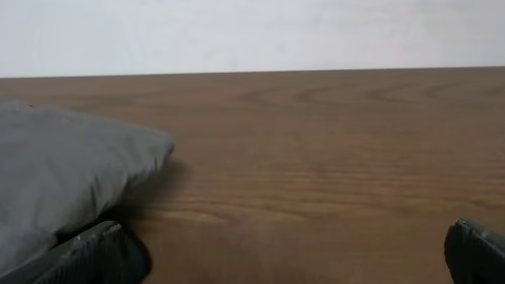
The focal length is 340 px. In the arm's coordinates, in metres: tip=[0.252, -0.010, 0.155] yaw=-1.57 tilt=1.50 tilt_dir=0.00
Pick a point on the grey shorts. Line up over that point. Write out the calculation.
Grey shorts: pixel (21, 180)
Where the gripper would land: below the picture
Error right in the picture ≈ -0.152 m
Error up in the picture ≈ 0.085 m
Picture right, in the arm's axes = (cos(yaw), sin(yaw)) = (cos(-1.57), sin(-1.57)) = (0.001, -1.000)
Picture up, in the arm's axes = (-sin(yaw), cos(yaw)) = (1.000, 0.001)
Move = error right * picture right + error up * picture up = -0.152 * (0.001, -1.000) + 0.085 * (1.000, 0.001) = (0.085, 0.152) m
Target = tip + move = (0.252, -0.010) + (0.085, 0.152) = (0.337, 0.142) m
Distance to move = sqrt(0.085^2 + 0.152^2) = 0.174 m
Already lined up (within 0.02 m)? 0.174 >= 0.02, so no
